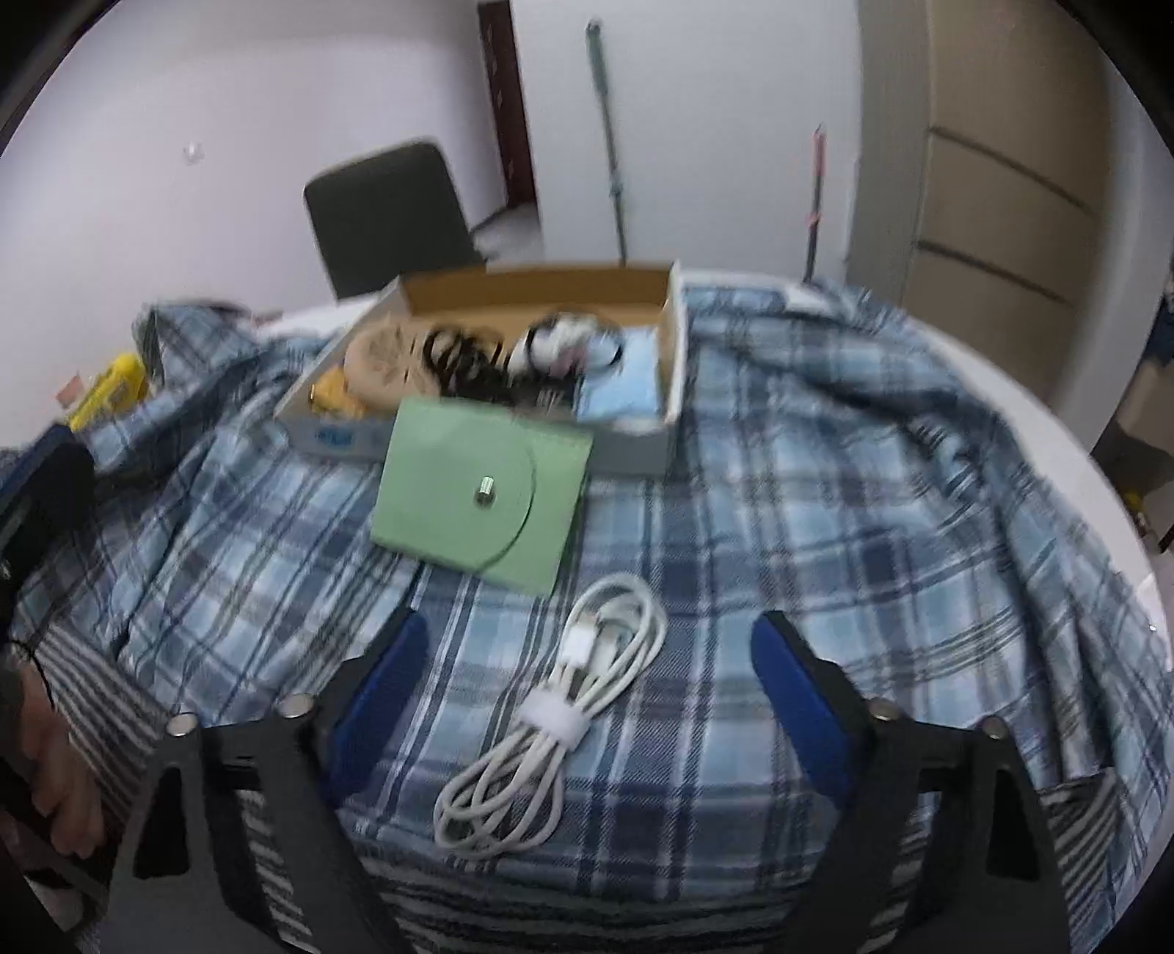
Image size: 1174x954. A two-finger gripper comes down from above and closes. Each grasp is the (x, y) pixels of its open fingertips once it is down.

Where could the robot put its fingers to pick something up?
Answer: [[480, 695], [619, 770]]

